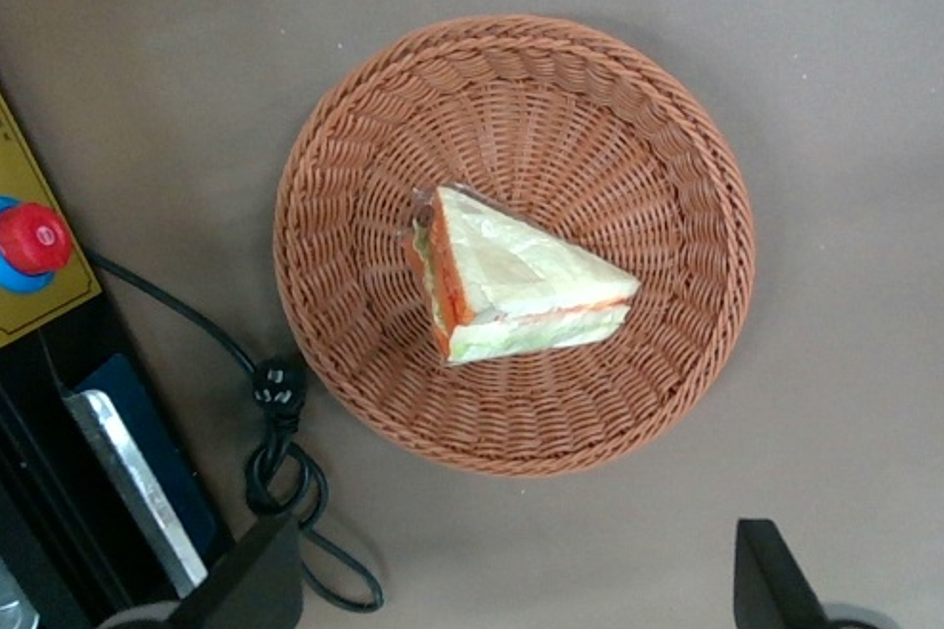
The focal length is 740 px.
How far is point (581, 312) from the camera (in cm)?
45.3
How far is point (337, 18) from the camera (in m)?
0.462
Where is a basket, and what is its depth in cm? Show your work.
Pixel: (541, 111)
Edges: (276, 245), (753, 245)
Span in the image = 753 − 276 = 477 px
Actual span ≈ 29.3 cm
Distance = focal length × actual span / span in the image = 740 × 29.3 / 477 = 45.5 cm
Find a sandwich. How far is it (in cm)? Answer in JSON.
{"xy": [511, 291], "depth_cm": 40.8}
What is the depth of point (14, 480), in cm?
39.7
